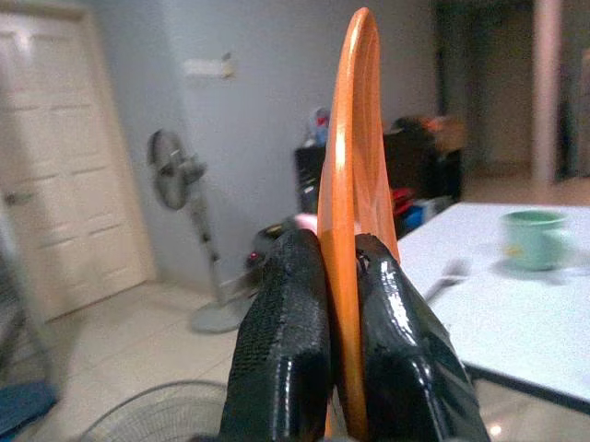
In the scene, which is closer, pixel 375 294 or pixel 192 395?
pixel 375 294

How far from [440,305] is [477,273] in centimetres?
12.7

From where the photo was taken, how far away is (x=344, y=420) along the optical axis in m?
0.064

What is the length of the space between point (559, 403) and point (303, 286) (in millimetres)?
402

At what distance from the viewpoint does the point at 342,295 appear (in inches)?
2.63

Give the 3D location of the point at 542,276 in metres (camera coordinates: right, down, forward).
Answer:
(0.373, 0.082, 0.573)

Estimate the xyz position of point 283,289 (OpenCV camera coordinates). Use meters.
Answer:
(-0.003, 0.012, 0.065)

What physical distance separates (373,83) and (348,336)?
115mm

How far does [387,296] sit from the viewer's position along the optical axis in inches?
2.51

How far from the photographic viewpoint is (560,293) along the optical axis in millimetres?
523

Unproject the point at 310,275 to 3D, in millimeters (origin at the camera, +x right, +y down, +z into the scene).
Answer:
(2, 10, 68)

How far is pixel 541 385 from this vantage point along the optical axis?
14.32 inches

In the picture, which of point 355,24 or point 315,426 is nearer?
point 315,426

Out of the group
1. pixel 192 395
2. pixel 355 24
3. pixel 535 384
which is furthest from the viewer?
pixel 192 395

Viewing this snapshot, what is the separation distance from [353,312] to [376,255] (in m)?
0.013

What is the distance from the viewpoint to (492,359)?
1.351 feet

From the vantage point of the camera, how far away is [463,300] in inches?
21.24

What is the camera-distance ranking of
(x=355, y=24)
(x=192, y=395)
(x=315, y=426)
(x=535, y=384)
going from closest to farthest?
(x=315, y=426) → (x=355, y=24) → (x=535, y=384) → (x=192, y=395)

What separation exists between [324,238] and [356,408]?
32 millimetres

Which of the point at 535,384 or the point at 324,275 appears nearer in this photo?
the point at 324,275

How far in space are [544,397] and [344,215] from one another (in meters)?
0.400

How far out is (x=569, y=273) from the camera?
574 millimetres

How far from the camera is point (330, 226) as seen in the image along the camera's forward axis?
0.245ft
